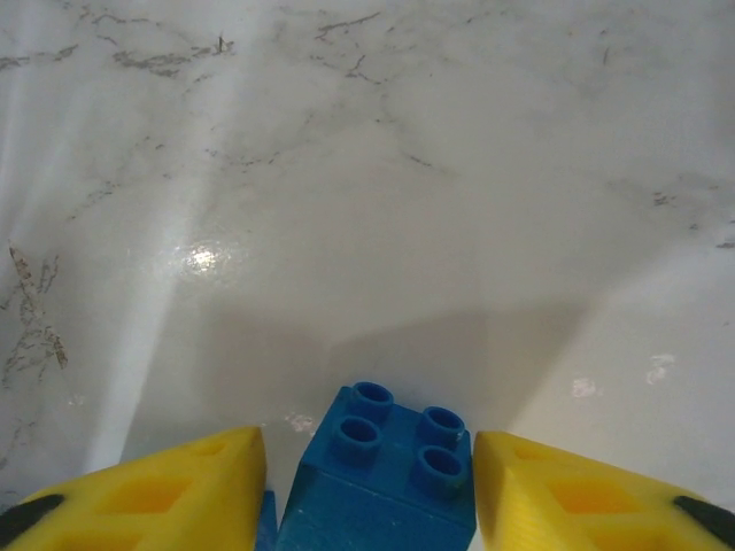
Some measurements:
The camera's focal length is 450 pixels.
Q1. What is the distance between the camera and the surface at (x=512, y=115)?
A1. About 90 millimeters

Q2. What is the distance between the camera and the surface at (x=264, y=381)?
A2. About 111 millimeters

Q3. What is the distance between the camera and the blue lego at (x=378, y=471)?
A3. About 78 millimeters

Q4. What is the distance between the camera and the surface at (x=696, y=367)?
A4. About 92 millimeters

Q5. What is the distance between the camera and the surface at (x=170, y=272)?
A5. About 110 millimeters

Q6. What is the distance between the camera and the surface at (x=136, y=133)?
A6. About 105 millimeters

